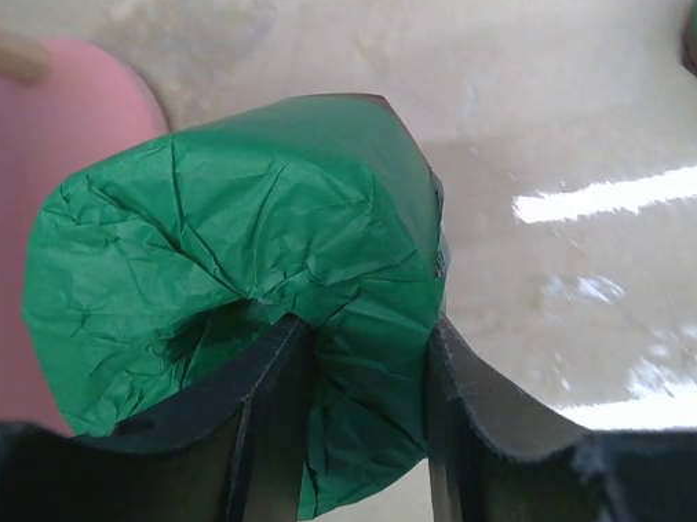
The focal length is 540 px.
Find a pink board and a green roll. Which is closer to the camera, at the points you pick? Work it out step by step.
Pink board: pixel (18, 138), depth: about 36.6 cm
Green roll: pixel (296, 205), depth: about 11.8 cm
Depths: 11.8 < 36.6
Closer to the camera: green roll
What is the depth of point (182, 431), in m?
0.069
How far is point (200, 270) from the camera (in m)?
0.123
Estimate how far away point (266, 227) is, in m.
0.119
